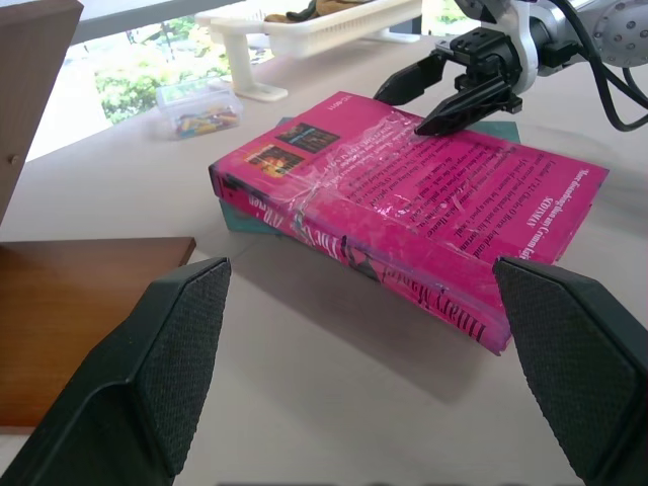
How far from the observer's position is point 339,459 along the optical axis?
184mm

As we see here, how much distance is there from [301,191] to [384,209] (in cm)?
5.8

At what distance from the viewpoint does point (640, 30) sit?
288 mm

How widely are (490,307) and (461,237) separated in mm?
49

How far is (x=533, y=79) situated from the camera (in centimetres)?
29.9

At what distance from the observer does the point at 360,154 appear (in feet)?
0.961

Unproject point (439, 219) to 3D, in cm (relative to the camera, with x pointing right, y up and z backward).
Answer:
(6.9, 1.5, -23.4)

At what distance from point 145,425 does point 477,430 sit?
6.80 inches

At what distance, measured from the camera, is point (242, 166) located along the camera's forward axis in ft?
0.964

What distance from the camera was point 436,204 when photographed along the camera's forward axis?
0.802 feet

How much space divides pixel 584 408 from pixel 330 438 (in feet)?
0.482

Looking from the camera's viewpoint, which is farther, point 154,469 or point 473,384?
point 473,384

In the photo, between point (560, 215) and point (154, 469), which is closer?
point (154, 469)

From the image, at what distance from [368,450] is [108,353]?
15.8 centimetres

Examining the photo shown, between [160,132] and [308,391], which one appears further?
[160,132]

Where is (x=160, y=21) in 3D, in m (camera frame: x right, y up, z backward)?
(-0.310, 0.427, -0.747)

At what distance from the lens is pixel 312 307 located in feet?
0.854

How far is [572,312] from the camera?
0.234 feet

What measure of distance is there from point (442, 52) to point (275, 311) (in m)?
0.260

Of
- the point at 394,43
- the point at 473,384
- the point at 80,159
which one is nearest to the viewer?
the point at 473,384

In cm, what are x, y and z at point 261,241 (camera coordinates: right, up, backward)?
(-5.0, 0.3, -32.2)

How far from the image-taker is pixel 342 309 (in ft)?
0.845

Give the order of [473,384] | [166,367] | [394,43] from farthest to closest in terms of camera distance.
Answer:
[394,43], [473,384], [166,367]
